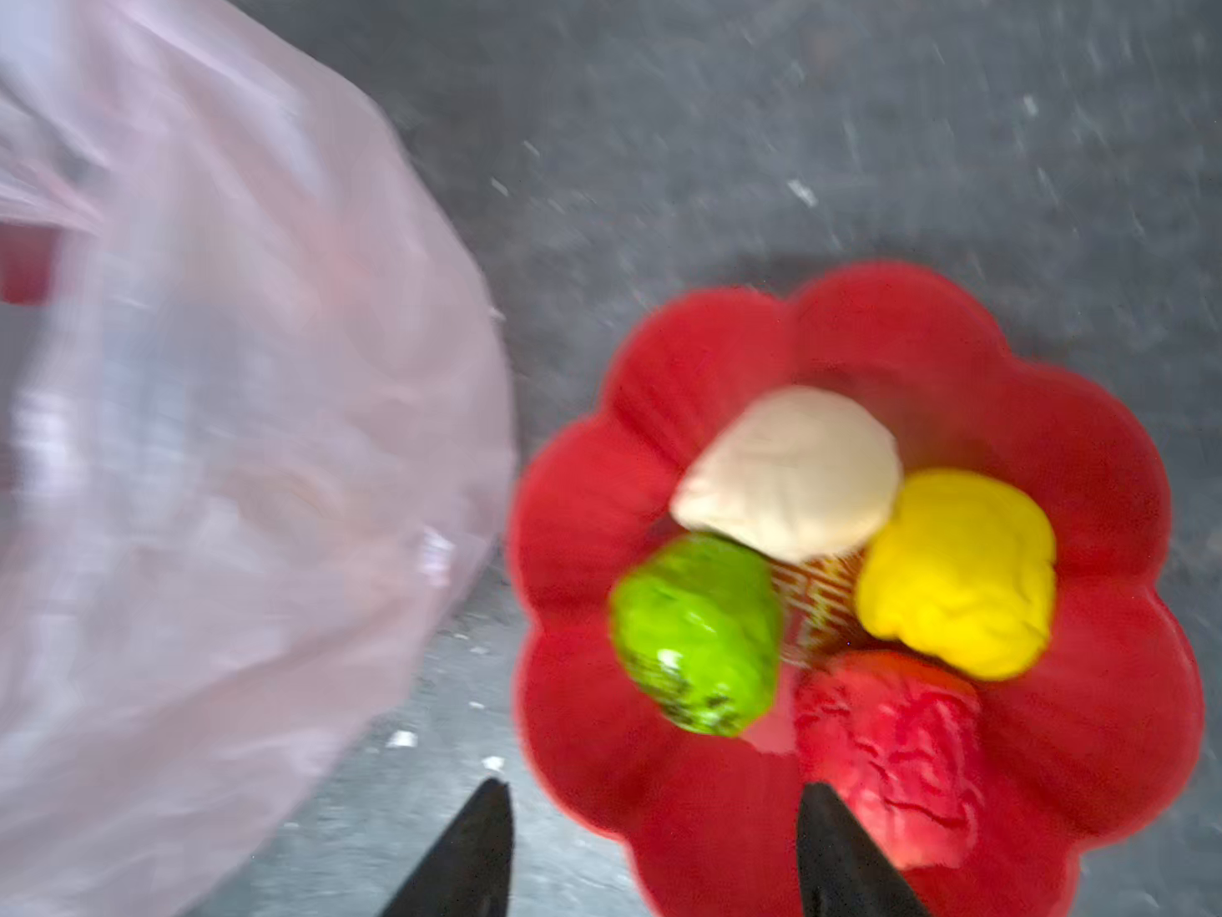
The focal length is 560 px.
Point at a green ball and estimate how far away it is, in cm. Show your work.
Pixel: (695, 635)
Edge pixels: (639, 687), (773, 584)
Span in the image = sqrt((773 - 639)^2 + (687 - 584)^2) = 169 px
True span: about 6.3 cm
Distance from the camera = focal length * true span / span in the image = 560 * 6.3 / 169 = 20.9 cm
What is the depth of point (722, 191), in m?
0.289
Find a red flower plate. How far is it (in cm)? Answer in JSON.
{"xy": [671, 374], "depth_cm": 25.0}
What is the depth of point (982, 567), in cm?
19.0
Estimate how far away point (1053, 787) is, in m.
0.205
